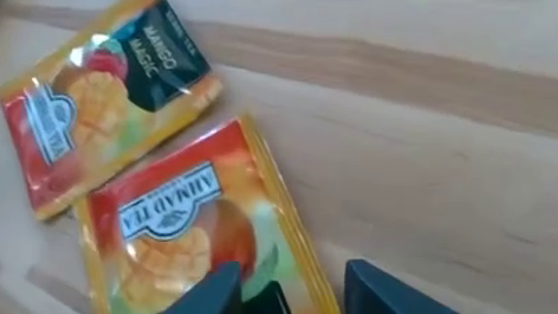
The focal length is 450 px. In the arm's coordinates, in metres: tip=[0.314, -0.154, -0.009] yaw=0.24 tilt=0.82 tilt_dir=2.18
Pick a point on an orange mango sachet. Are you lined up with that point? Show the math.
Orange mango sachet: pixel (201, 250)
Going straight down, the gripper lands at: (303, 281)
Offset right in the picture ≈ -0.027 m
Offset up in the picture ≈ 0.010 m
Picture right, in the arm's axes = (cos(yaw), sin(yaw)) = (cos(0.24), sin(0.24)) = (0.971, 0.238)
Picture up, in the arm's axes = (-sin(yaw), cos(yaw)) = (-0.238, 0.971)
Move = offset right × picture right + offset up × picture up = -0.027 × (0.971, 0.238) + 0.010 × (-0.238, 0.971) = (-0.029, 0.003) m
New position = tip + move = (0.314, -0.154) + (-0.029, 0.003) = (0.285, -0.151) m
Distance to move = √((-0.029)² + 0.003²) = 0.029 m
Lined up (within 0.02 m)? 0.029 ≥ 0.02, so no
